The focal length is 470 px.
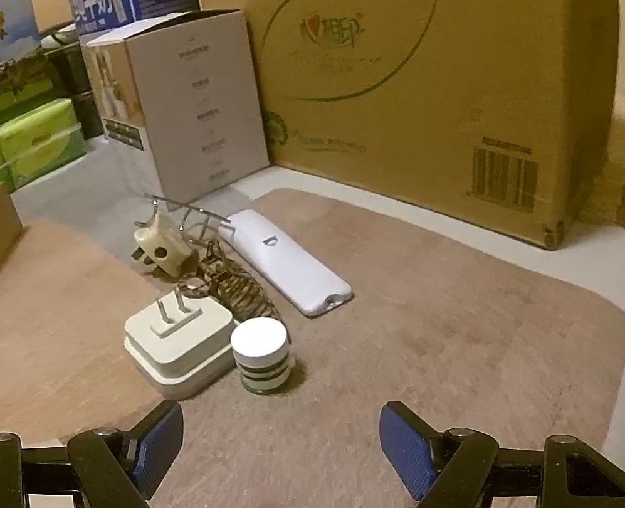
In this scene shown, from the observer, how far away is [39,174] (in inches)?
24.09

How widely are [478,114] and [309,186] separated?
0.636 ft

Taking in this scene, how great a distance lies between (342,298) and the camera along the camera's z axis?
314 mm

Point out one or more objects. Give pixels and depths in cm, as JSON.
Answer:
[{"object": "cream plug", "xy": [160, 248], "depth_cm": 34.8}, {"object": "white charger", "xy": [179, 343], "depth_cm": 25.8}, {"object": "small white jar", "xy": [262, 355], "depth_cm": 24.2}, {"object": "white remote", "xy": [292, 265], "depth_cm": 34.0}]

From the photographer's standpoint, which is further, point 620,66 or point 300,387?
point 620,66

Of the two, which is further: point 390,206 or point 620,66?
point 620,66

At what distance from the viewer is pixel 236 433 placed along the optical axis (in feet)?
0.771

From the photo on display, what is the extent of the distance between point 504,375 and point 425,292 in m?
0.087

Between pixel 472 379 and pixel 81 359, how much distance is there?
254 mm

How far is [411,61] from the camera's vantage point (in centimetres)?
34.2

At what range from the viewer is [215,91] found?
442 millimetres

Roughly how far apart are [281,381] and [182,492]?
8.4 cm

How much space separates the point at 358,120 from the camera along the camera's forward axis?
0.412m

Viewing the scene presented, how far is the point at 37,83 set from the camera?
612 mm

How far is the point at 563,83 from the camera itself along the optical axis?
0.884ft

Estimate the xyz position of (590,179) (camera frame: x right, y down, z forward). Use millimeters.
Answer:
(269, -77, 394)

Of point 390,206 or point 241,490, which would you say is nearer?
point 241,490

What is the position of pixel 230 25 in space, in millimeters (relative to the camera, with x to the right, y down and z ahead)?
(-78, -229, 423)
